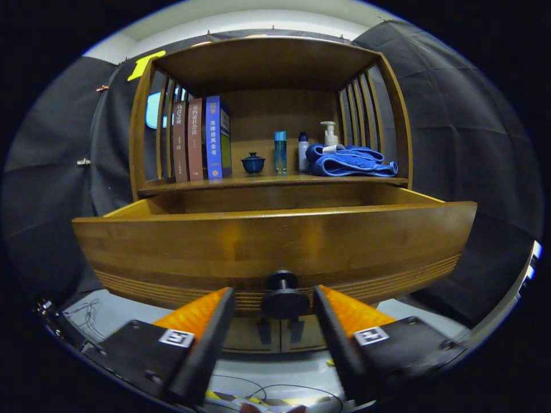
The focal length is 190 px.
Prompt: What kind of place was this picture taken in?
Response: It is an indoor space with dark cloth hung around a wooden shelf unit.

Prompt: What's the distance from my viewpoint to the small cup seen at [252, 164]?
Response: ~0.527 metres

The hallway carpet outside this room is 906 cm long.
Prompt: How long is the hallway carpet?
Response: 906 cm

Prompt: Compare the depth of the point at [172, 278] and the folded blue towel seen at [347, 161]; which is closer to the camera?
Response: the point at [172, 278]

Prompt: What depth would a depth sensor at the camera report for the spot seen at [272, 179]?
Response: ~0.315 metres

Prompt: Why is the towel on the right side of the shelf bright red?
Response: The towel isn't red; it's blue.

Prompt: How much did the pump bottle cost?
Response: The photo can't show that.

